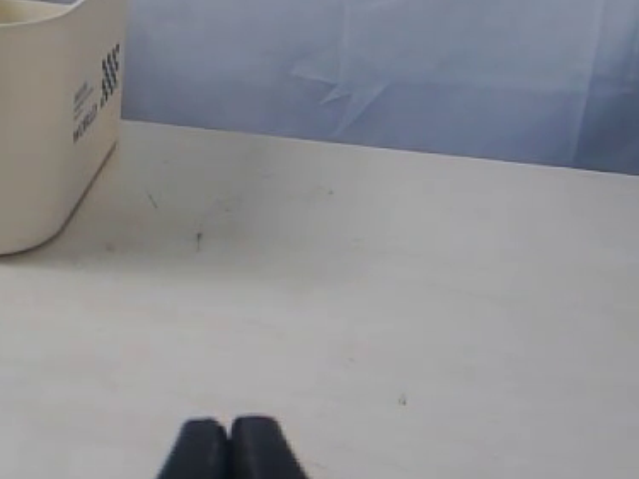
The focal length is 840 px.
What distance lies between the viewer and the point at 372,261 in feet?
1.774

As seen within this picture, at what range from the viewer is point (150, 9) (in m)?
0.779

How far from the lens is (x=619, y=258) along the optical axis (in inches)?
22.87

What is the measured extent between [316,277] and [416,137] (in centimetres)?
35.2

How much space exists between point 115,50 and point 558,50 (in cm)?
40.8

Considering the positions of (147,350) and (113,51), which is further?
(113,51)

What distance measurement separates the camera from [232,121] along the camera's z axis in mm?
835

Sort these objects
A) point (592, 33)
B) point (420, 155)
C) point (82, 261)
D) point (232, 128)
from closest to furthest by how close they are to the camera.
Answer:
1. point (82, 261)
2. point (420, 155)
3. point (592, 33)
4. point (232, 128)

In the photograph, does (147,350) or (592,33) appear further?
(592,33)

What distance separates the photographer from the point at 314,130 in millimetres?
835

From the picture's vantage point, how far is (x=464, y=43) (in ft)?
2.571

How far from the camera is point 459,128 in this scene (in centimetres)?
82.6

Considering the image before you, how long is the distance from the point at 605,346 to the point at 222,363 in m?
0.216

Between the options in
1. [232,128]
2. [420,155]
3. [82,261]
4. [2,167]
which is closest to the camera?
[2,167]

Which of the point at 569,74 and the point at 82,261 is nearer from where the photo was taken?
the point at 82,261

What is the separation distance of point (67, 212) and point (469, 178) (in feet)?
1.029

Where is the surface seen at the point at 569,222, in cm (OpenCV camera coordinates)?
(17.6, -1.2, 62.1)

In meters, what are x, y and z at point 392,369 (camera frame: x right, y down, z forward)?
(0.038, 0.068, 0.445)

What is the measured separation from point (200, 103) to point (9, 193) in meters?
0.381

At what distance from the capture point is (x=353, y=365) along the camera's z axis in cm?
44.4

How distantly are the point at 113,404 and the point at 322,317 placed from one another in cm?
13.6

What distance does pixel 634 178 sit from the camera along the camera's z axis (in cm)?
70.2

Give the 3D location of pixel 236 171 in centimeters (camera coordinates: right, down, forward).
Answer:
(-6.3, -5.2, 63.3)
